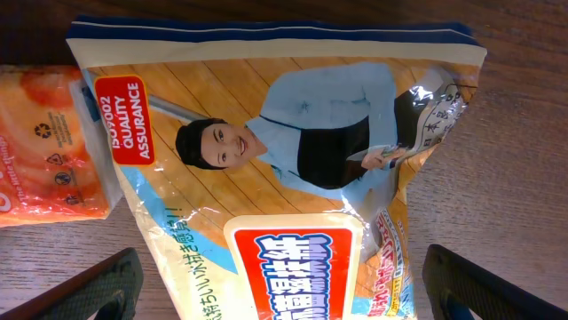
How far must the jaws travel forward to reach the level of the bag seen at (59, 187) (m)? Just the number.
0.013
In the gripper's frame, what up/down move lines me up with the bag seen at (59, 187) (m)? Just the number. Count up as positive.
0.021
